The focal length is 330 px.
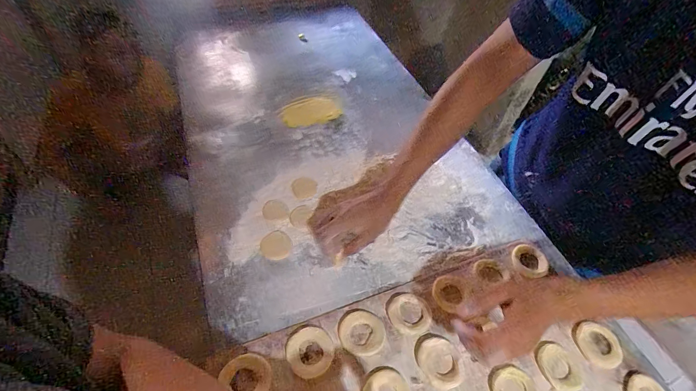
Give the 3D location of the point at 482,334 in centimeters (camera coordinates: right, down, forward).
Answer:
(16.6, 17.3, 40.6)

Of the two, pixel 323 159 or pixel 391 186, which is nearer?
pixel 391 186

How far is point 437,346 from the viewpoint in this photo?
497 mm

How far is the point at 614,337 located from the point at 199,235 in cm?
70.8

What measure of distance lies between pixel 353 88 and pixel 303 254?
0.500 m

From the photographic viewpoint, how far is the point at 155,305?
0.496 metres

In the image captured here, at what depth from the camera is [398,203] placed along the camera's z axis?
1.842 ft

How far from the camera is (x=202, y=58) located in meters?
0.905

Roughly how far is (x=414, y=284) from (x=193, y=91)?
692 mm

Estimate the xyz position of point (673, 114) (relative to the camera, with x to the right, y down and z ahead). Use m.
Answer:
(0.421, -0.104, 0.424)

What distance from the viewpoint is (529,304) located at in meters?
0.420

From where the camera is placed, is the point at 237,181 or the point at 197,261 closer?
the point at 197,261

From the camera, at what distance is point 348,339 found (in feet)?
1.624

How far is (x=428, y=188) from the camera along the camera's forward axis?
700 mm

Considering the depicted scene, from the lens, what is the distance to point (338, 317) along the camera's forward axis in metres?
0.517

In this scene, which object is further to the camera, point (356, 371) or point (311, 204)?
point (311, 204)

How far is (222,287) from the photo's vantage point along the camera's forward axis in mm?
530

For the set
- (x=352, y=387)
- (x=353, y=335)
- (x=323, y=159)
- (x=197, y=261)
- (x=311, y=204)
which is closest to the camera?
(x=352, y=387)

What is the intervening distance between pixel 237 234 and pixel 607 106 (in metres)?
0.628

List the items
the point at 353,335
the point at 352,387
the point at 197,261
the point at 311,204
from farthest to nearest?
the point at 311,204 → the point at 197,261 → the point at 353,335 → the point at 352,387

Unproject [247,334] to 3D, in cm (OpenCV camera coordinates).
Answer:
(-15.0, 20.7, 48.9)

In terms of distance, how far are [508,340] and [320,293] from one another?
279 mm

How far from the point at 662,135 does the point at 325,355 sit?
557 millimetres
